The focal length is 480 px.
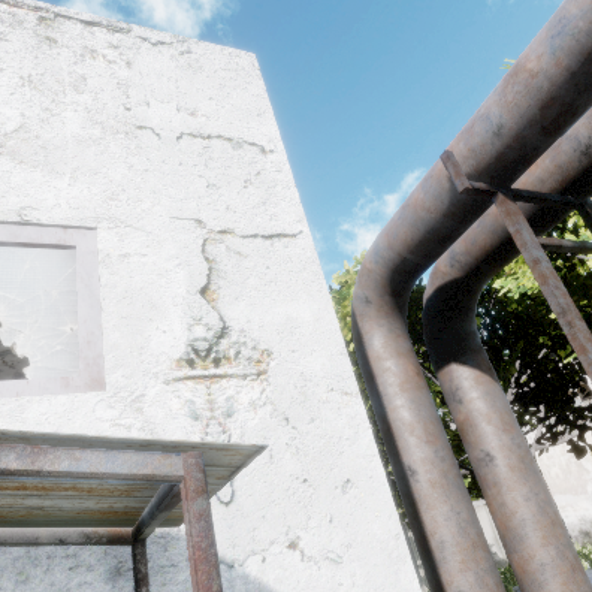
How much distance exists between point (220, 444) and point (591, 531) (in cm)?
3010

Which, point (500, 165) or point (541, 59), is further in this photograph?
point (500, 165)

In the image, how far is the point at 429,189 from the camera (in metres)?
4.01

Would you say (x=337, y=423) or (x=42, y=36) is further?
(x=42, y=36)

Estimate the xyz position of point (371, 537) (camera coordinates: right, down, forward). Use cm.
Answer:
(50, 161, 310)

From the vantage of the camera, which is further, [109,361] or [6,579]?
[109,361]

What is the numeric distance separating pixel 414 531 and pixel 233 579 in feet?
6.62

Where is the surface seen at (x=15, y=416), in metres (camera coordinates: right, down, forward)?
(-1.62, 0.70, 2.69)

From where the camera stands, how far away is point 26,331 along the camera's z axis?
25.6 feet

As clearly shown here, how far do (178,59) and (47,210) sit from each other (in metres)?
2.55

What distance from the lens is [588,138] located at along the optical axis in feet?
12.6

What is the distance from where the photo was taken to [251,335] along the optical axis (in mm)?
3616

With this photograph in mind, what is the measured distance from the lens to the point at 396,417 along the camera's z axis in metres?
4.39

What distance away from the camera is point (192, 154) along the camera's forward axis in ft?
14.6

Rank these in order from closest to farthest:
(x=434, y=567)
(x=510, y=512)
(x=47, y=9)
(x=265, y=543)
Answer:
(x=265, y=543) < (x=434, y=567) < (x=510, y=512) < (x=47, y=9)

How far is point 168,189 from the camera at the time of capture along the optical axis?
411 centimetres

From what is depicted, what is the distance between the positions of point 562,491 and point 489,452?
26392 mm

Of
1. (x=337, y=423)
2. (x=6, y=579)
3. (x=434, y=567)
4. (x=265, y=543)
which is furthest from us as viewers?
(x=434, y=567)

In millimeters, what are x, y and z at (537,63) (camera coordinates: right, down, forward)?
(1527, -1463, 3147)

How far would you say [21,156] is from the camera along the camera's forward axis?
3.72 meters

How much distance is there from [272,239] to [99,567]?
2.77 m

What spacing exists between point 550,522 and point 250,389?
10.1 ft

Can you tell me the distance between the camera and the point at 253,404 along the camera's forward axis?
3.30 m
